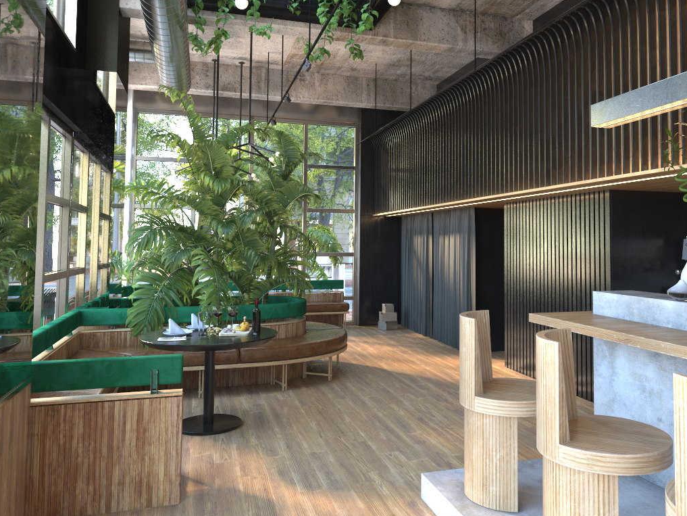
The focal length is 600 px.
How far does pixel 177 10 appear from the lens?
5304 millimetres

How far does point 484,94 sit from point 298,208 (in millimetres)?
5104

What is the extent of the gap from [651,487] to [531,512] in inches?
32.4

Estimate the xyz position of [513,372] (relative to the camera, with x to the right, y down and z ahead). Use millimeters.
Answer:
(2000, 1352, 7035)

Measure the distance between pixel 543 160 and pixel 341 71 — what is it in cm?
539

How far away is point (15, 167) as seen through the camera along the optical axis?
10.0 ft

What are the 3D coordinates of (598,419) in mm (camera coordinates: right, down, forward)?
(1164, 736, 2702)

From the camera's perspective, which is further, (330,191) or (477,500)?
(330,191)

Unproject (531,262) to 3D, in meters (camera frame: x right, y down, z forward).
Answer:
(2.15, 0.05, 6.71)

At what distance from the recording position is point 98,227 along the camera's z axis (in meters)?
6.37

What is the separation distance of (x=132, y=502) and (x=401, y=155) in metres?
7.10

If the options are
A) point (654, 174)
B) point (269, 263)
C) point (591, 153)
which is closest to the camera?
point (654, 174)

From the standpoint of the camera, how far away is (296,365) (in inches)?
274

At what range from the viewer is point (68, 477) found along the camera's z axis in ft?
11.7

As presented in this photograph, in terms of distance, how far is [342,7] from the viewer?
6003mm

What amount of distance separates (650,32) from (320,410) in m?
4.16

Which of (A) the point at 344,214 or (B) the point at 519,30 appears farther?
(A) the point at 344,214

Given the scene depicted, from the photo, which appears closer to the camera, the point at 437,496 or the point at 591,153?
the point at 437,496

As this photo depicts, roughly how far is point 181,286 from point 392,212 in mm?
4360

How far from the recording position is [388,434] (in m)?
4.87

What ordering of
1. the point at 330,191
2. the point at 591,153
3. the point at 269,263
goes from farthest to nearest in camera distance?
1. the point at 330,191
2. the point at 269,263
3. the point at 591,153

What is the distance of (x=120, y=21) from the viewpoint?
6497mm

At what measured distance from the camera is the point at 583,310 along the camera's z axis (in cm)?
579
